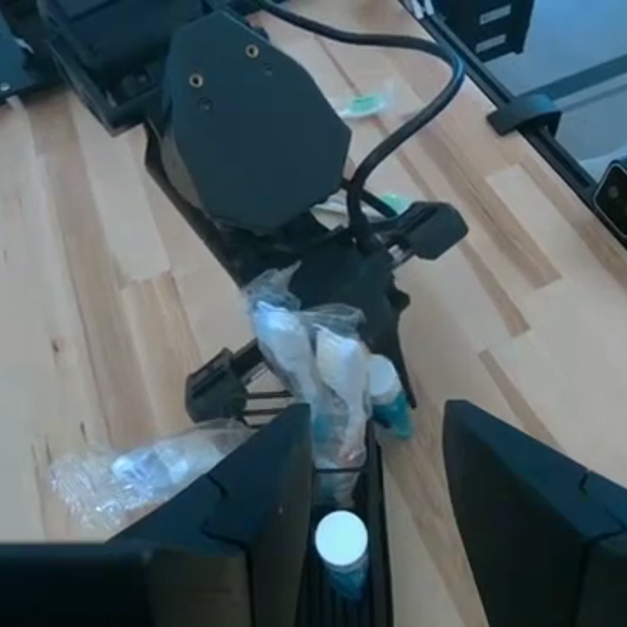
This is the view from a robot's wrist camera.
<question>To get the tool pointing straight at the white lid at 340,530, which way do I go and by how much? (in metres) No need to be exact.</question>
<answer>left 0.01m, then down 0.11m</answer>
<question>How far off are the gripper fingertips from the white cap at 391,384? (in metres) No need to be exact.</question>
<answer>0.21m</answer>
<question>Given the gripper's current pointing direction, how far ahead of the fingertips is the white lid at 340,530? (in metres) No need to be exact.</question>
<answer>0.10m</answer>
